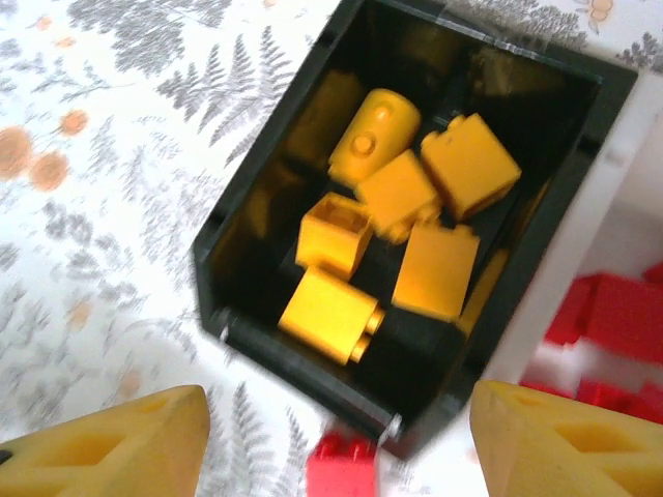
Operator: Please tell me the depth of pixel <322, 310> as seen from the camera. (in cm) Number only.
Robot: 19.5
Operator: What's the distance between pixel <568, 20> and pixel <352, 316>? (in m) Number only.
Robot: 0.215
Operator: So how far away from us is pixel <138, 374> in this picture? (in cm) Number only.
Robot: 24.2
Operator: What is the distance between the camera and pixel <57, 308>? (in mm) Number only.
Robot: 260
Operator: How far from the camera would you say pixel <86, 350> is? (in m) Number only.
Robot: 0.251
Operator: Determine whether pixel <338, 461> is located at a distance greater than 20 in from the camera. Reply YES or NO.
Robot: NO
